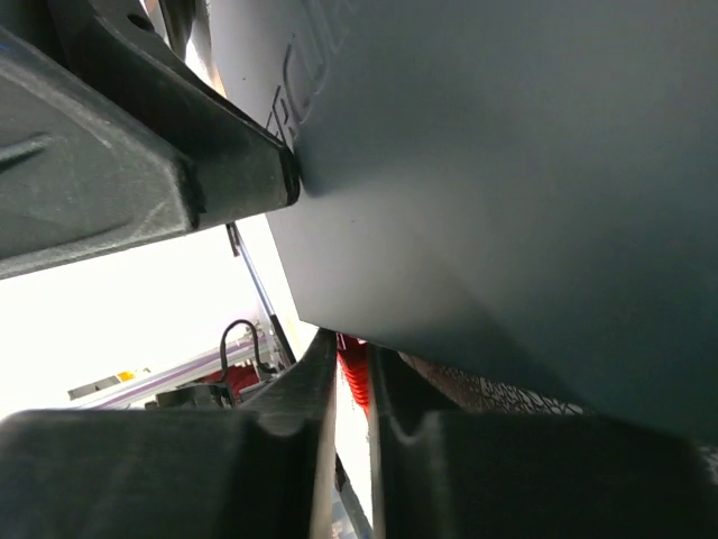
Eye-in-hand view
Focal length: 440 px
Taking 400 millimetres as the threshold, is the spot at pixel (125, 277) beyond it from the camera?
Yes
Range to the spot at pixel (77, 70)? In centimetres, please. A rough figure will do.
Roughly 12 centimetres from the viewpoint.
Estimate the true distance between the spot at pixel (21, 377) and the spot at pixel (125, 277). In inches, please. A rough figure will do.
They're about 9 inches apart.
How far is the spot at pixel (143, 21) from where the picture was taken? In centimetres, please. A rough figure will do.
Depth: 13 centimetres.
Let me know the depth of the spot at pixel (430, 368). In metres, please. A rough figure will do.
Depth: 0.12 metres.
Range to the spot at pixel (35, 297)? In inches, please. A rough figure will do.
Its depth is about 23 inches.
